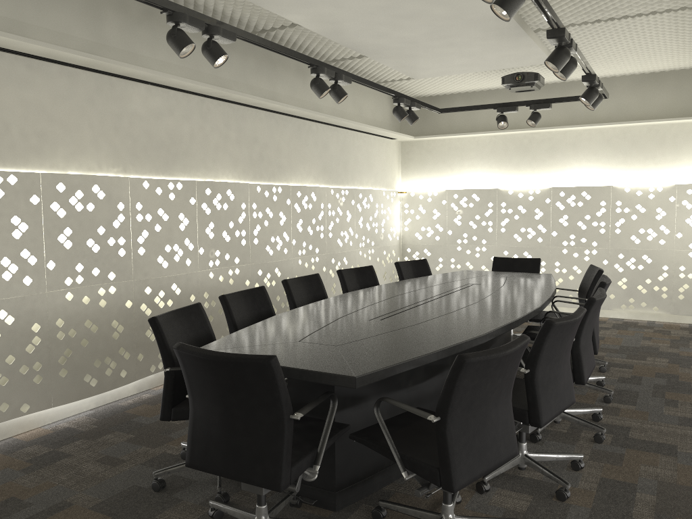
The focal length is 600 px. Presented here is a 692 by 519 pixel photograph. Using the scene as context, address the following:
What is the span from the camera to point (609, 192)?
20.4ft

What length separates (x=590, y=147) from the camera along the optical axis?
253 inches

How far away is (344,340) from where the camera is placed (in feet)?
8.13

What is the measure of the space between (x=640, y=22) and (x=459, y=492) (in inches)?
141

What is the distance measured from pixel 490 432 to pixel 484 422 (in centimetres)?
5

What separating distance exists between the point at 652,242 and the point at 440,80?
270 cm

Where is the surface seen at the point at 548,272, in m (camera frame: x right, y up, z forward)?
(2.23, -0.14, 6.59)

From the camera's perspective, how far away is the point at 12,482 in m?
2.67

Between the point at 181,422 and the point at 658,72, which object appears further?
the point at 658,72

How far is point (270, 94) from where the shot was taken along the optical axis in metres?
5.10

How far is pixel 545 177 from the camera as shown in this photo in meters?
6.67

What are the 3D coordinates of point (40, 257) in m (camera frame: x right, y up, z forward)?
(-1.66, 0.01, 3.25)

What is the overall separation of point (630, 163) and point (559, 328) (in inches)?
180

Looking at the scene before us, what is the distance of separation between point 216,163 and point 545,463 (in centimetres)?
308

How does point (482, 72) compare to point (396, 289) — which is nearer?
point (396, 289)

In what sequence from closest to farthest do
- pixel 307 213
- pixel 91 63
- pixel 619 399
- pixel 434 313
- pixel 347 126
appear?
pixel 434 313 < pixel 91 63 < pixel 619 399 < pixel 307 213 < pixel 347 126

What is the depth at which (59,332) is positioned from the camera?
343 centimetres

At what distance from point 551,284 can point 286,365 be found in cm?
271

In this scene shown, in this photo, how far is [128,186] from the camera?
3.75 metres

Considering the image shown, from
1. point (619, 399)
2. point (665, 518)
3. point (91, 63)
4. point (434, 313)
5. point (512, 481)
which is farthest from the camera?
point (619, 399)

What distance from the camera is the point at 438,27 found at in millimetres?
3173

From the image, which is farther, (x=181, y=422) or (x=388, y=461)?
(x=181, y=422)

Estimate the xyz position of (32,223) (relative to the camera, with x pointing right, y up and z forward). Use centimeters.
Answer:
(-168, 19, 321)
